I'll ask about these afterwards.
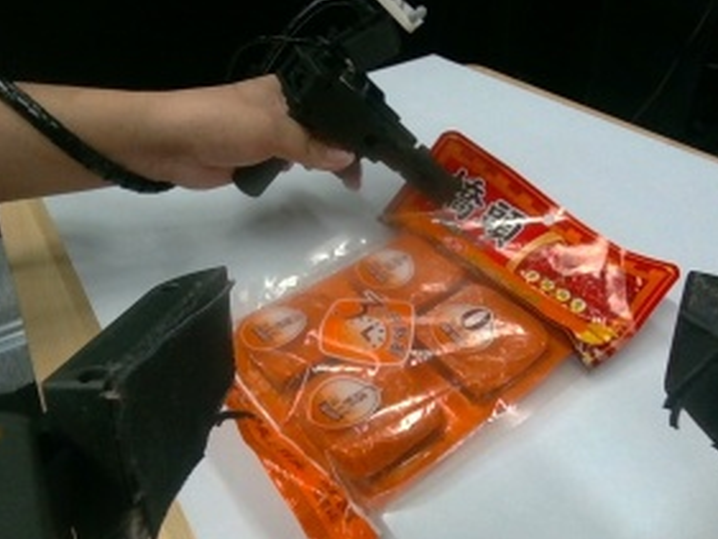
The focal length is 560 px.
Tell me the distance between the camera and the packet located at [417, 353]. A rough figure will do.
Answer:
~12 inches
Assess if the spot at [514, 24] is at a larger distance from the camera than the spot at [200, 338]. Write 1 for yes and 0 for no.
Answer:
1
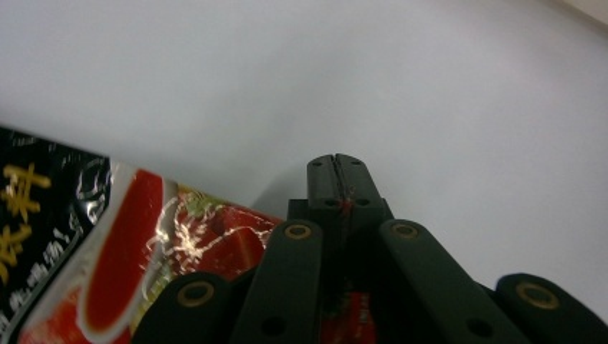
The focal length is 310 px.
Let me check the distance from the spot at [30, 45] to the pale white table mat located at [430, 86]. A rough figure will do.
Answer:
~7 inches
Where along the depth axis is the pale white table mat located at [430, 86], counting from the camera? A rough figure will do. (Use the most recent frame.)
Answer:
~5 inches
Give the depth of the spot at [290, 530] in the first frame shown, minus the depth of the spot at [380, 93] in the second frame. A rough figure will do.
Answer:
4 inches
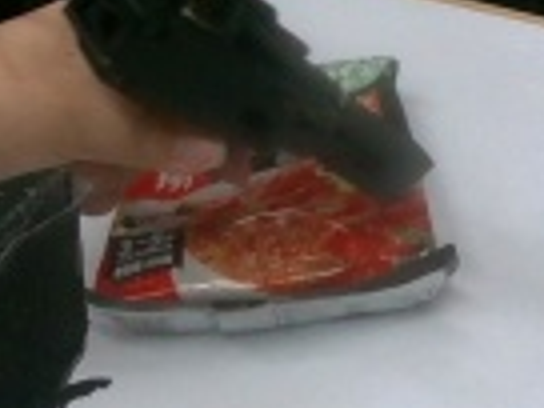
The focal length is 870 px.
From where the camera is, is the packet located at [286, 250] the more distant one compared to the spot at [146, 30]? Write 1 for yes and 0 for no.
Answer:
1
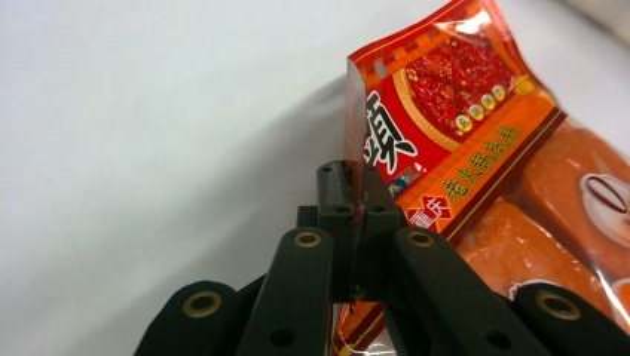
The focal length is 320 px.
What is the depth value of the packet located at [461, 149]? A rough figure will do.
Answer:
~5 inches
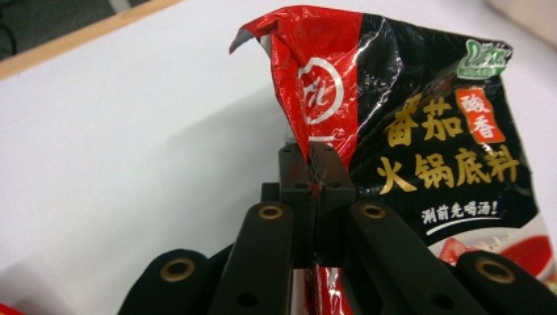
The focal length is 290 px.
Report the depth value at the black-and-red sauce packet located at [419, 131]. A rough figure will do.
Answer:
~5 inches
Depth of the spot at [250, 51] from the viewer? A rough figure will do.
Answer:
~10 inches
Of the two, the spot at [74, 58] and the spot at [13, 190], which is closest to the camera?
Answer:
the spot at [13, 190]
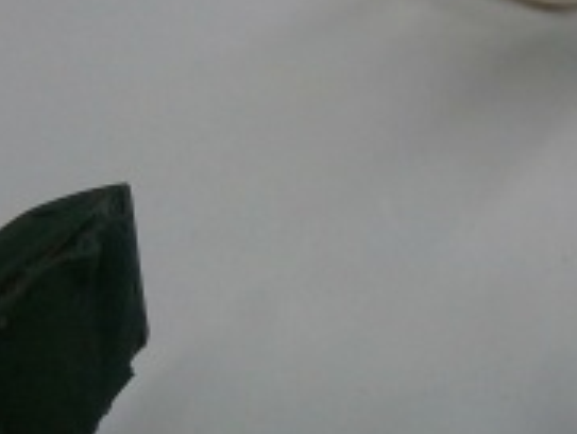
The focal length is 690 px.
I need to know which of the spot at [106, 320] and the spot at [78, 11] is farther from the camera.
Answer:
the spot at [78, 11]
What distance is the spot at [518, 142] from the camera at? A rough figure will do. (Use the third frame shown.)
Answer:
~18 inches
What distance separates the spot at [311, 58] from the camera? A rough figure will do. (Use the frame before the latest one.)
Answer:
~4 inches
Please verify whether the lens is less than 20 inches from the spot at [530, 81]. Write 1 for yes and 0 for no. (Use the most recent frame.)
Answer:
1
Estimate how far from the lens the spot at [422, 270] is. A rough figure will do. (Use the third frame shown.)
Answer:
~13 inches
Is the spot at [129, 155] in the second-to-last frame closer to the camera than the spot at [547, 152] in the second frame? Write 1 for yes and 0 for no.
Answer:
0
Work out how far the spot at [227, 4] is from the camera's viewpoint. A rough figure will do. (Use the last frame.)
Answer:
~13 inches
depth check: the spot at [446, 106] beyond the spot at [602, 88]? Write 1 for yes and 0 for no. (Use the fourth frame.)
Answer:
0
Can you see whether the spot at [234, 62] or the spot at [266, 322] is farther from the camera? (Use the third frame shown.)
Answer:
the spot at [266, 322]
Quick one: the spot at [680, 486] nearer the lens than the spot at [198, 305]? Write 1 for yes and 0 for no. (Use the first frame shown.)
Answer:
0
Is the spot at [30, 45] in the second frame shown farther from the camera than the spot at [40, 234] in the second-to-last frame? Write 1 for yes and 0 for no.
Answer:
0
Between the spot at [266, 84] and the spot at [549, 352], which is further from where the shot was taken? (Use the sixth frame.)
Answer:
the spot at [266, 84]
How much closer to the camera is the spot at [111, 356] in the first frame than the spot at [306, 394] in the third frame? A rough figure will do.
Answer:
10 inches
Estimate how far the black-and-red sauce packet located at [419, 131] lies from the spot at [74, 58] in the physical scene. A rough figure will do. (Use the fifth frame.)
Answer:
~11 inches
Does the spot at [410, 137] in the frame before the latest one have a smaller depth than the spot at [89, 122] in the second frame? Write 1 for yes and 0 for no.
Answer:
1
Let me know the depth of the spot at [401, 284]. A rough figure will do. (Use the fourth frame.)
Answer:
~3 inches
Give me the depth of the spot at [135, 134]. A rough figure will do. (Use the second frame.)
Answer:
~5 inches
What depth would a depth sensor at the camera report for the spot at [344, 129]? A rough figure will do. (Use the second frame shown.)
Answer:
~5 inches
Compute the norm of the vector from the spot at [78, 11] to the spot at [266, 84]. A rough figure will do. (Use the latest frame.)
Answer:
~4 inches
